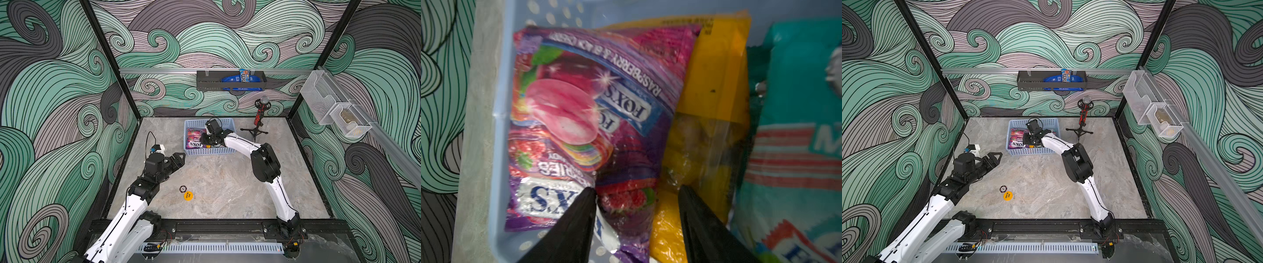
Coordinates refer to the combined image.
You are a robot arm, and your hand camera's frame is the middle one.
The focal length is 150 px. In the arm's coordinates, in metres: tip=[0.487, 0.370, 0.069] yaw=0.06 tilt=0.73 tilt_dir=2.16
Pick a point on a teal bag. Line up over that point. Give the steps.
Teal bag: pixel (796, 109)
Where the gripper would land: (639, 215)
Error right in the image ≈ 0.082 m
Error up in the image ≈ 0.056 m
Image right, in the arm's axes = (cos(yaw), sin(yaw)) = (cos(0.06), sin(0.06)) = (0.998, 0.060)
Image up, in the arm's axes = (-sin(yaw), cos(yaw)) = (-0.060, 0.998)
Move = error right · image right + error up · image up = 0.082 · (0.998, 0.060) + 0.056 · (-0.060, 0.998) = (0.078, 0.061) m
Goal = tip + move = (0.487, 0.370) + (0.078, 0.061) = (0.565, 0.431) m
Length of the move = √(0.078² + 0.061²) = 0.099 m
Lined up to begin with (within 0.02 m)? 0.099 ≥ 0.02, so no
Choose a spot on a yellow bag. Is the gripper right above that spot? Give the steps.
Yellow bag: pixel (715, 86)
Where the gripper would land: (639, 215)
Error right in the image ≈ 0.049 m
Error up in the image ≈ 0.076 m
Image right, in the arm's axes = (cos(yaw), sin(yaw)) = (cos(0.06), sin(0.06)) = (0.998, 0.060)
Image up, in the arm's axes = (-sin(yaw), cos(yaw)) = (-0.060, 0.998)
Move = error right · image right + error up · image up = 0.049 · (0.998, 0.060) + 0.076 · (-0.060, 0.998) = (0.044, 0.079) m
Goal = tip + move = (0.487, 0.370) + (0.044, 0.079) = (0.531, 0.449) m
Length of the move = √(0.044² + 0.079²) = 0.090 m
Lined up (within 0.02 m)? 0.090 ≥ 0.02, so no
